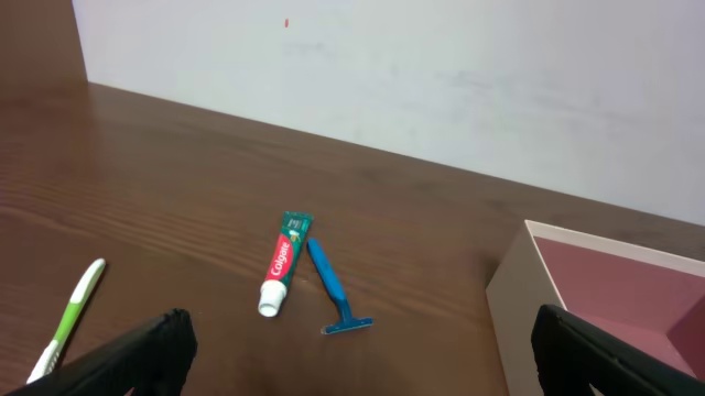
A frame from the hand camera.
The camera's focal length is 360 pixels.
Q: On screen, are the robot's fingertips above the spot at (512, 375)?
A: yes
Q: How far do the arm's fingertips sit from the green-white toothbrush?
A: 274mm
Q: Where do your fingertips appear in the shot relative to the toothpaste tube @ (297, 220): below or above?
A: below
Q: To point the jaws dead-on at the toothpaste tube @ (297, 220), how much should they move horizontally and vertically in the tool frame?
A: left 63mm; down 120mm
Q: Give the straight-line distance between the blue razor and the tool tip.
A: 209mm
